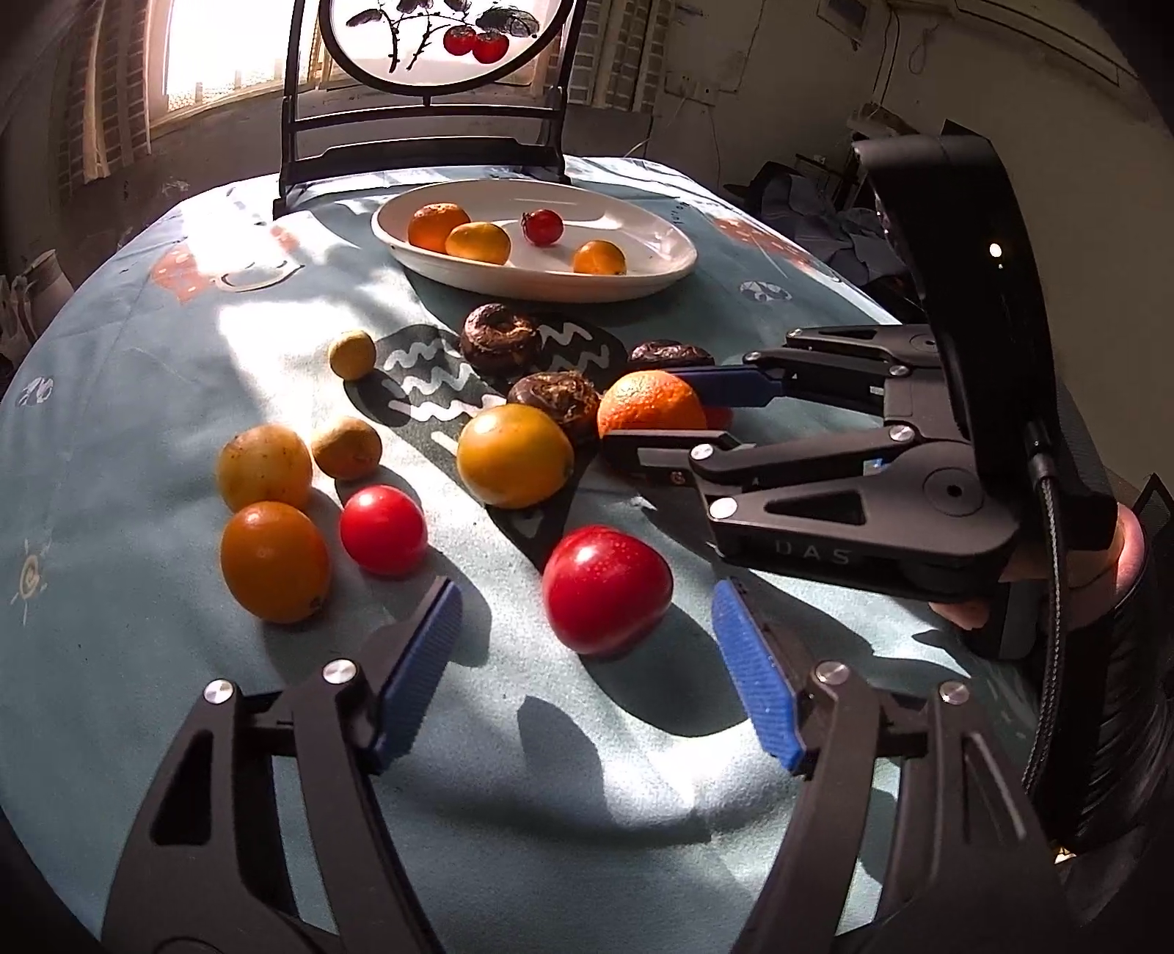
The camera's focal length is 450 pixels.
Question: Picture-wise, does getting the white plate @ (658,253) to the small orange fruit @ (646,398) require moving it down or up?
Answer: Down.

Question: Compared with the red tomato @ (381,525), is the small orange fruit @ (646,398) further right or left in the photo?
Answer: Right.

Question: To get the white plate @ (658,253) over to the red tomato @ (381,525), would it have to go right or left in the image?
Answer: Left.

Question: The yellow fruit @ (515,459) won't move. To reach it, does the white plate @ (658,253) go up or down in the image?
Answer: Down.

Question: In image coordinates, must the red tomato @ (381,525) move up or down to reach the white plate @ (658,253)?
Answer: Up.

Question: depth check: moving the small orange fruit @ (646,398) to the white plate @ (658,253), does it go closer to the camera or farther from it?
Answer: Farther.

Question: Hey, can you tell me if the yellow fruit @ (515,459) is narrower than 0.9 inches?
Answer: No.

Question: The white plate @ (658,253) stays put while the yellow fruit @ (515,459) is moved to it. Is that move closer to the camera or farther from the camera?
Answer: Farther.

